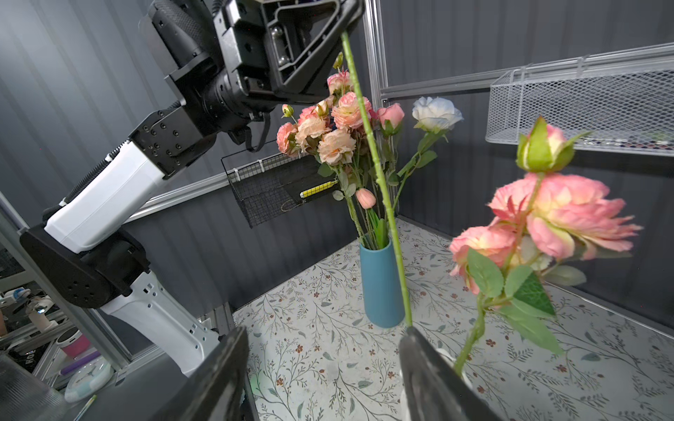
To make more packing room between the gripper and the serrated leaf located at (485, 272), which direction should the serrated leaf be pushed, as seen from the camera, right or left? right
Of the two sideways gaps around the serrated leaf, is the gap to the left border the smaller one? no
